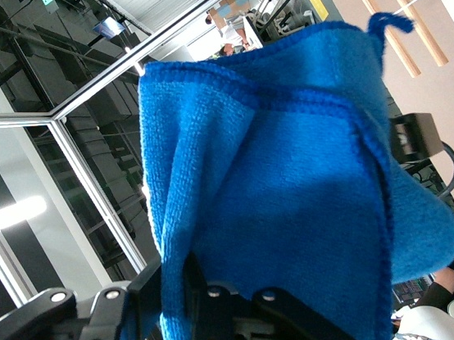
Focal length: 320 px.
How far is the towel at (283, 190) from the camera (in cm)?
15.3
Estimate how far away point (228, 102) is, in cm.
13.5
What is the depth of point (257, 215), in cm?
14.5
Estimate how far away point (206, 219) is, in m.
0.14
